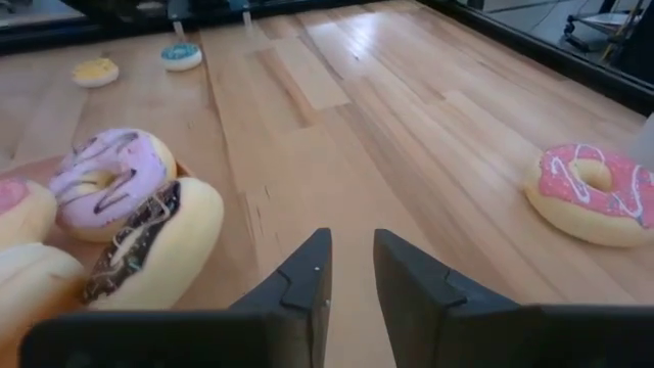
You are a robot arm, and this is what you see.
1. What's the depth of the blue donut at (181, 54) in this frame?
a: 143 cm
b: 265 cm
c: 77 cm
d: 41 cm
d
2. Relative to the gripper, how far over to the left or right is the small yellow donut at (96, 71)?
a: 28 cm right
b: 28 cm left
b
3. In gripper-forward terms, how far away is the small yellow donut at (96, 71) from the tips?
a: 19 cm
b: 31 cm
c: 11 cm
d: 7 cm
b
4. Given the wrist camera frame, should the end effector be moved up or down to point directly at the small yellow donut at (96, 71)?
a: up
b: down
a
5. Please report the left/right offset of the blue donut at (181, 54) from the gripper.
a: 19 cm right
b: 19 cm left
b
